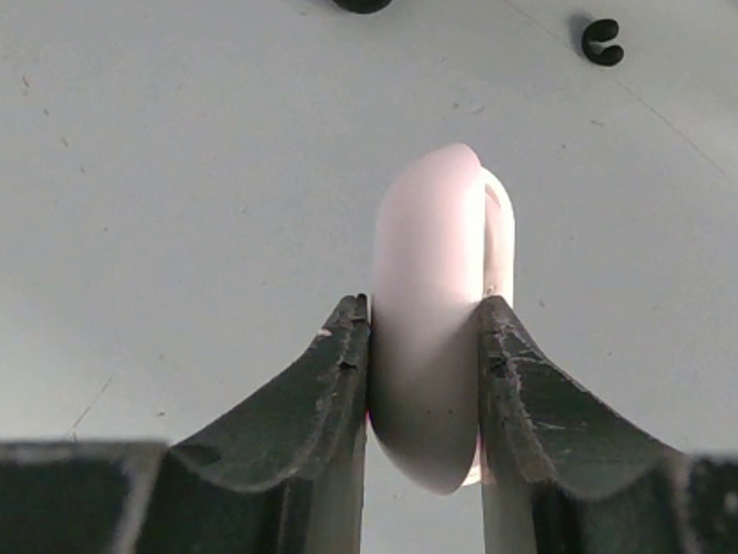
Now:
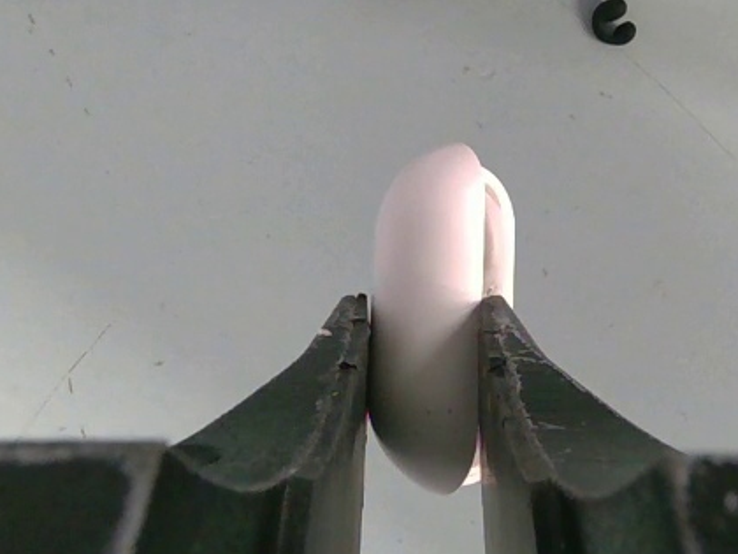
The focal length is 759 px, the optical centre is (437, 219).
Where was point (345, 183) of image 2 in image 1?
[339, 226]
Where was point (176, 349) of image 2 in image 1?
[178, 398]
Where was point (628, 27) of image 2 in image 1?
[615, 49]
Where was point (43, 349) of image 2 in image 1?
[47, 405]
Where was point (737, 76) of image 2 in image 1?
[730, 95]
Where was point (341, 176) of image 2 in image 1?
[335, 219]
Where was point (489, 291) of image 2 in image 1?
on the gripper
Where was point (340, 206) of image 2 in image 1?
[334, 249]
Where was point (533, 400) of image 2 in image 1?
on the gripper
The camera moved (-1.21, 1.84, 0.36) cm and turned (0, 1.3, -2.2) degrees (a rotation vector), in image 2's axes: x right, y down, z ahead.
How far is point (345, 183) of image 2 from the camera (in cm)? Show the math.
Match in image 1: (339, 226)
Lens distortion: small
Corrected for the turn = (339, 226) rotated by (0, -1.3, 2.2) degrees = (321, 222)
Parallax in y = 222 - 183 = 39 px
Pixels from centre = 222 - 219 = 3 px
Depth = (focal length * move down - pixels from centre * move ahead) / parallax = (759 * 1.84 - 3 * 0.36) / 39 = (1396.56 - 1.08) / 39 = 1395.48 / 39 = 35.8 cm
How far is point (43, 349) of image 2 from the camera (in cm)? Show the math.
Match in image 1: (47, 405)
Lens distortion: small
Corrected for the turn = (47, 405) rotated by (0, -1.3, 2.2) degrees = (18, 392)
Parallax in y = 392 - 349 = 43 px
Pixels from centre = 392 - 219 = 173 px
Depth = (focal length * move down - pixels from centre * move ahead) / parallax = (759 * 1.84 - 173 * 0.36) / 43 = (1396.56 - 62.28) / 43 = 1334.28 / 43 = 31.0 cm
